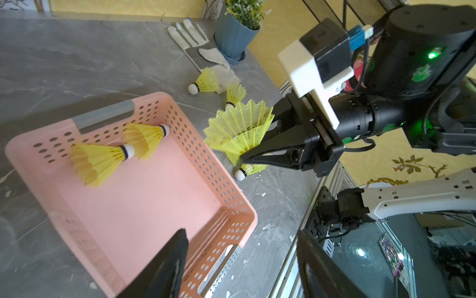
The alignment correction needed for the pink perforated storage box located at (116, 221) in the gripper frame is 19.7 cm left and 13.7 cm down.
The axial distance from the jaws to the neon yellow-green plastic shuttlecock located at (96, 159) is 14.5 cm.
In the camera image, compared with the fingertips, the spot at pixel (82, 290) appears lower.
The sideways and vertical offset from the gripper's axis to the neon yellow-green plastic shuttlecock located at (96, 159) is 20.9 cm left and 4.0 cm down.
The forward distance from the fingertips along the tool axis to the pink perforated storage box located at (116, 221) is 12.3 cm.
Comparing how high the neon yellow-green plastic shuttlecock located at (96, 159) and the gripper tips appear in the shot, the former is higher.
